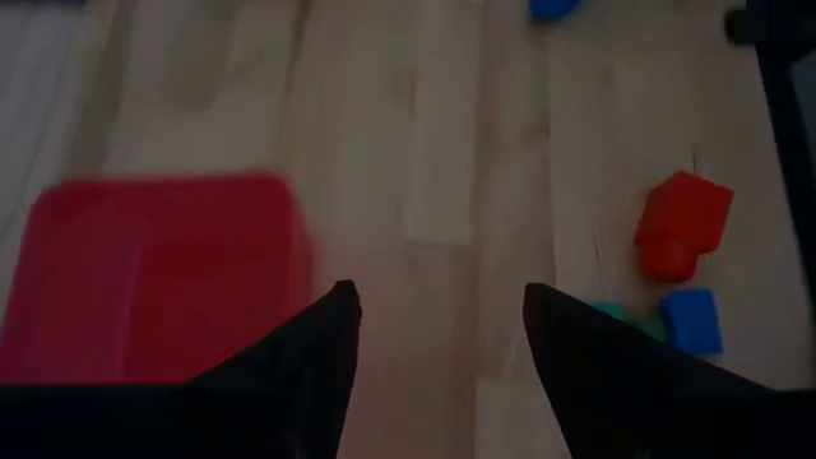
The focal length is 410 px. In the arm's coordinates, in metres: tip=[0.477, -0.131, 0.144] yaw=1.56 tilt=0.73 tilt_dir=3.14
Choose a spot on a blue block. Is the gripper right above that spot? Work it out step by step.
Blue block: pixel (686, 305)
Where the gripper would land: (431, 354)
Offset right in the image ≈ 0.130 m
Offset up in the image ≈ 0.020 m
Image right, in the arm's axes = (cos(yaw), sin(yaw)) = (cos(1.56), sin(1.56)) = (0.011, 1.000)
Image up, in the arm's axes = (-sin(yaw), cos(yaw)) = (-1.000, 0.011)
Move = offset right * image right + offset up * image up = 0.130 * (0.011, 1.000) + 0.020 * (-1.000, 0.011) = (-0.019, 0.130) m
Target = tip + move = (0.477, -0.131) + (-0.019, 0.130) = (0.458, -0.001) m
Distance to move = sqrt((-0.019)^2 + 0.130^2) = 0.131 m
Lined up (within 0.02 m)? 0.131 >= 0.02, so no
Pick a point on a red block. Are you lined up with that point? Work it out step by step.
Red block: pixel (681, 227)
Where the gripper would land: (431, 354)
Offset right in the image ≈ 0.134 m
Offset up in the image ≈ 0.061 m
Image right, in the arm's axes = (cos(yaw), sin(yaw)) = (cos(1.56), sin(1.56)) = (0.011, 1.000)
Image up, in the arm's axes = (-sin(yaw), cos(yaw)) = (-1.000, 0.011)
Move = offset right * image right + offset up * image up = 0.134 * (0.011, 1.000) + 0.061 * (-1.000, 0.011) = (-0.060, 0.135) m
Target = tip + move = (0.477, -0.131) + (-0.060, 0.135) = (0.417, 0.004) m
Distance to move = sqrt((-0.060)^2 + 0.135^2) = 0.148 m
Lined up (within 0.02 m)? 0.148 >= 0.02, so no
